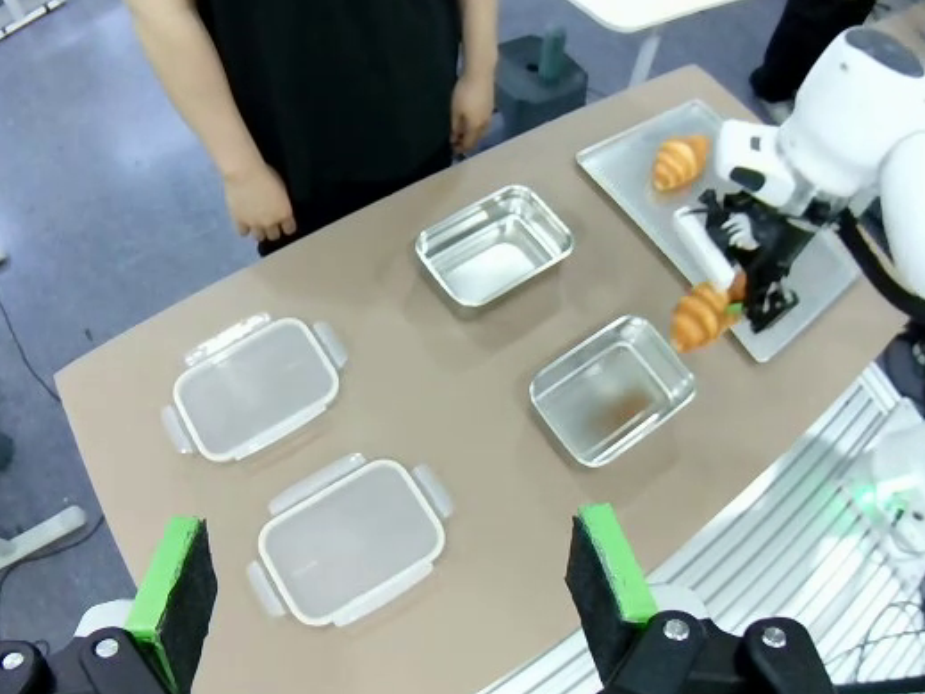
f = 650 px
Which vertical rule-of-thirds line is the croissant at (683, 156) farther from: left or right? Answer: Left.
If the croissant were pushed to the left in the image, would it end up nearer the photo's centre? Answer: Yes.
